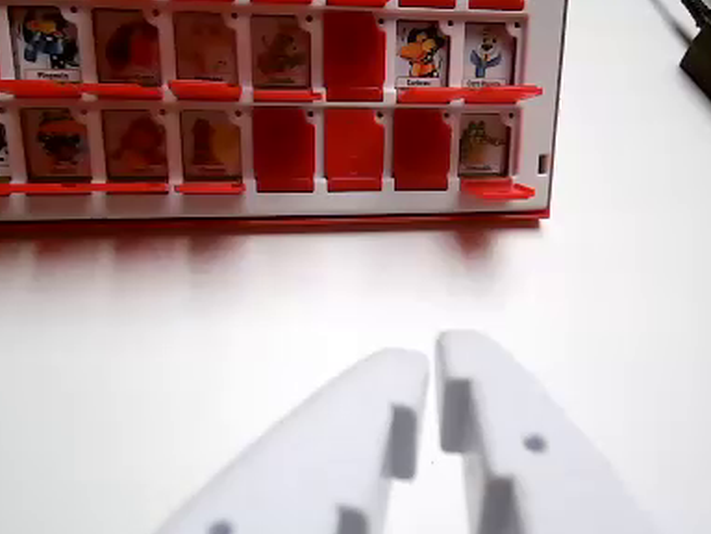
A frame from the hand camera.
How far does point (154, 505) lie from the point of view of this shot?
Somewhere near 22.5 centimeters.
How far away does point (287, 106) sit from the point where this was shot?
Looks like 28.2 centimeters.
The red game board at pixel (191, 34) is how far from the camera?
It's roughly 26.9 centimeters from the lens.
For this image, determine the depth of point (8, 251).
Somewhere near 27.6 centimeters.
